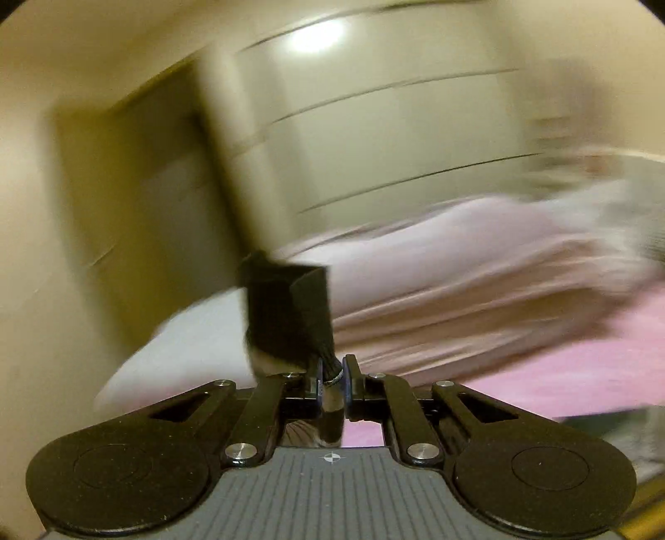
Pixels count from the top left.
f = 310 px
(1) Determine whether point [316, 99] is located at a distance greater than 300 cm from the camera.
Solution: No
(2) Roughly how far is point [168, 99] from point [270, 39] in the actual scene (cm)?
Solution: 85
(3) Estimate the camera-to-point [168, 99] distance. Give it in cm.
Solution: 170
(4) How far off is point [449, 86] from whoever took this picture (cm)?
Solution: 152
